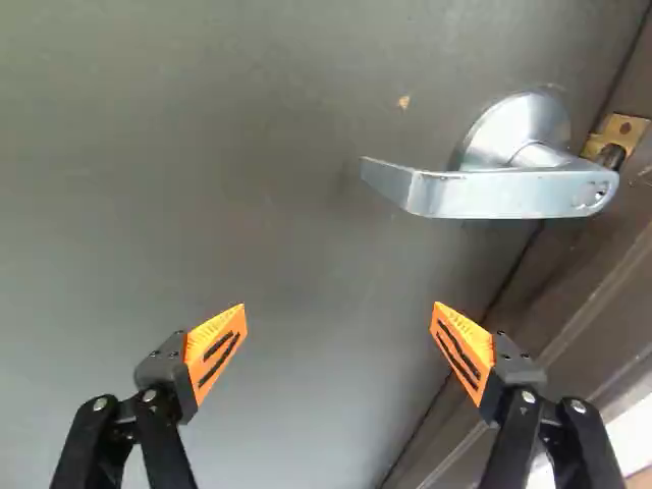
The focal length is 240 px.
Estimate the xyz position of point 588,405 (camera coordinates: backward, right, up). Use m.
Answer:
(-0.099, 0.107, -0.064)

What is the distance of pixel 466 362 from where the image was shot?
0.14 metres

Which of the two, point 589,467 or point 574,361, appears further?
point 574,361

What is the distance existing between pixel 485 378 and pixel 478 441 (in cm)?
28.6

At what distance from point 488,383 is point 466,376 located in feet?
0.07

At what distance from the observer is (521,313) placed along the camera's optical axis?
0.818 feet

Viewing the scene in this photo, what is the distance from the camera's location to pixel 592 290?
0.18m

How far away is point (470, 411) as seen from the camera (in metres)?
0.32

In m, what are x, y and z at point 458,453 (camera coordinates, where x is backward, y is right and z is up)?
(-0.340, 0.175, -0.282)

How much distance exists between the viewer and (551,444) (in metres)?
0.10

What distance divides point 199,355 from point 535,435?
0.15m

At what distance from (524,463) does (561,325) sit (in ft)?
0.60

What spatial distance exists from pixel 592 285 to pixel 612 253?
29 mm

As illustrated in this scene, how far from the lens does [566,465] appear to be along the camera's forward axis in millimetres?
91

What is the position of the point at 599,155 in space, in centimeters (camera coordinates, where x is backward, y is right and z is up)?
(-17.7, 19.9, 7.5)

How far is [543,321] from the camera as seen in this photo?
0.23 m

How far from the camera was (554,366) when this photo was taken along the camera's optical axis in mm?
220

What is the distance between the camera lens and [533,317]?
0.776ft

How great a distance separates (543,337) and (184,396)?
0.949 feet
